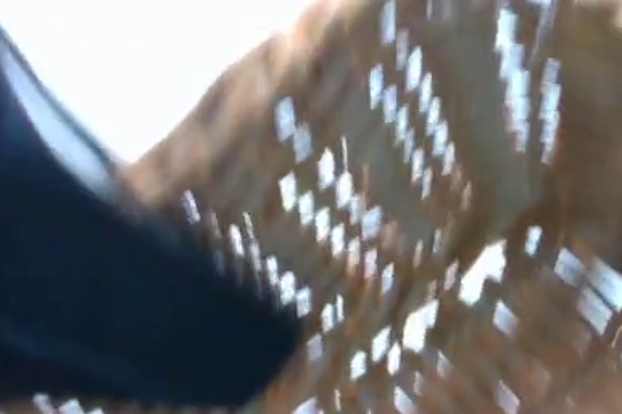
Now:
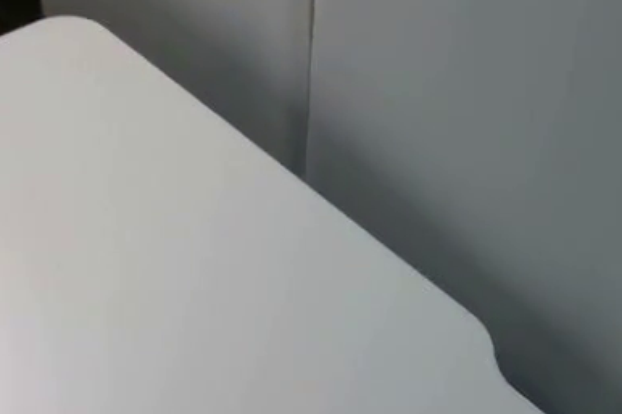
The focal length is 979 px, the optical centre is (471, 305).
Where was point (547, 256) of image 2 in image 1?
out of view
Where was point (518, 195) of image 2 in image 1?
out of view
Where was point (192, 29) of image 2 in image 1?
out of view
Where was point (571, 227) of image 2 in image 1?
out of view
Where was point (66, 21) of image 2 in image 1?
out of view
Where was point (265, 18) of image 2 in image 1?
out of view
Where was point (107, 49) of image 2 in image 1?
out of view
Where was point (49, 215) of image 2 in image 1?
out of view
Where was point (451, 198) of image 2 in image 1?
out of view
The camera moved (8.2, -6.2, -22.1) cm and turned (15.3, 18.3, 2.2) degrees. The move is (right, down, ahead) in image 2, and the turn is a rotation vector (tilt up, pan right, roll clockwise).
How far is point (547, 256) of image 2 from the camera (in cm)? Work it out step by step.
Same point in image 1: out of view, so can't triangulate
Depth by eye ≈ 71.6 cm
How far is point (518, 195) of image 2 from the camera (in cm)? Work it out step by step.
Same point in image 1: out of view, so can't triangulate
Depth by eye ≈ 70.4 cm
